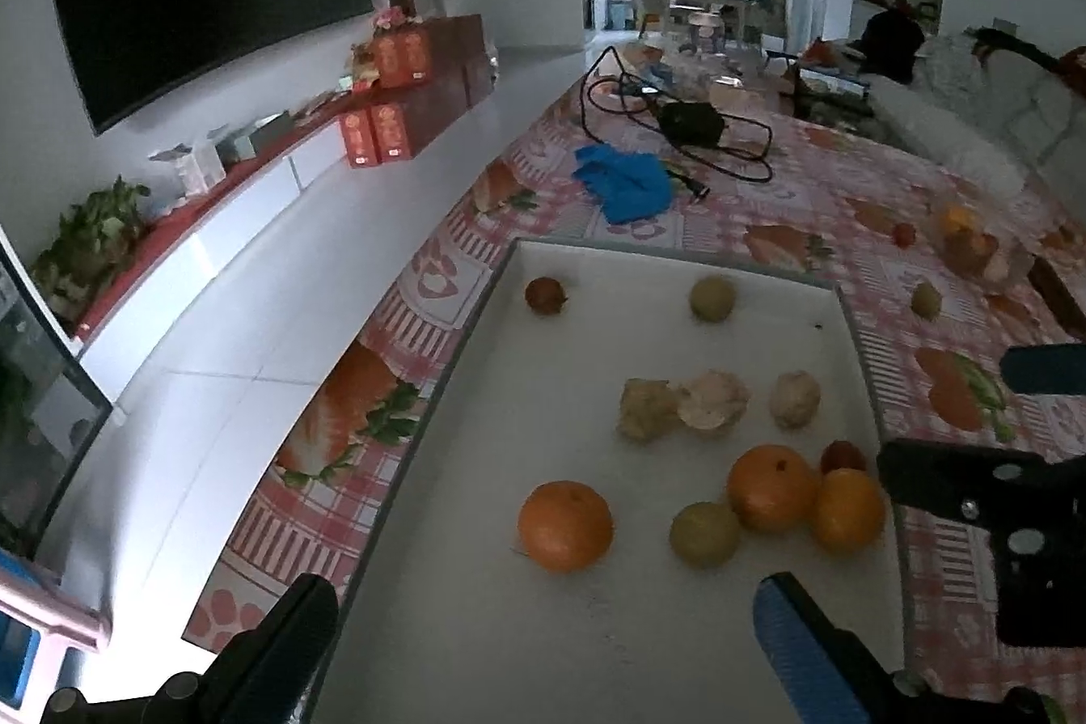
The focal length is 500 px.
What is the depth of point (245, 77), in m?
1.325
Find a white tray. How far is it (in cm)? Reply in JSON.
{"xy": [617, 692], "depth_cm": 16.5}
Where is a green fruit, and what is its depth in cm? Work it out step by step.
Position in the image: (707, 528)
Endpoints: (705, 502), (705, 568)
Size in pixels = 568 - 502 = 66 px
Real size ≈ 2.6 cm
Distance = focal length × real size / size in pixels = 500 × 2.6 / 66 = 19.7 cm
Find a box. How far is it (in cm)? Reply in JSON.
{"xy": [415, 116], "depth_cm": 181.0}
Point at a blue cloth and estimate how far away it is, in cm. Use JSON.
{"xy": [635, 188], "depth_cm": 38.2}
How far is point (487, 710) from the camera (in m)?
0.163
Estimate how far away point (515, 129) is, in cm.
203.8
